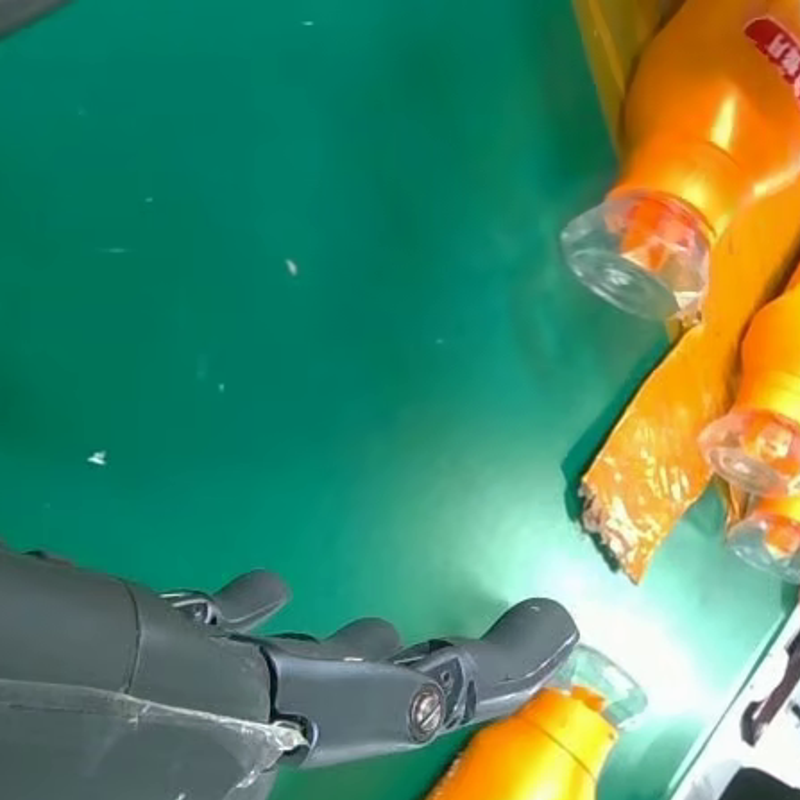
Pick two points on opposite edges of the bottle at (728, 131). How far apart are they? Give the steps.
True size ≈ 7.4 cm
Endpoints: (635, 72), (794, 173)
Apparent size = √((794 − 635)² + (173 − 72)²) = 188 px
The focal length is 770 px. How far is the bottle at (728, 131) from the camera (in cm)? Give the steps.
Depth = focal length × true size / apparent size = 770 × 7.4 / 188 = 30.3 cm
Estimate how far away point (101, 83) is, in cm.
19.1
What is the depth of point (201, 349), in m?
0.233
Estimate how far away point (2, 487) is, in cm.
20.8
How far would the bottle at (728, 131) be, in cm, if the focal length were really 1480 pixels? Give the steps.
Depth = focal length × true size / apparent size = 1480 × 7.4 / 188 = 58.3 cm
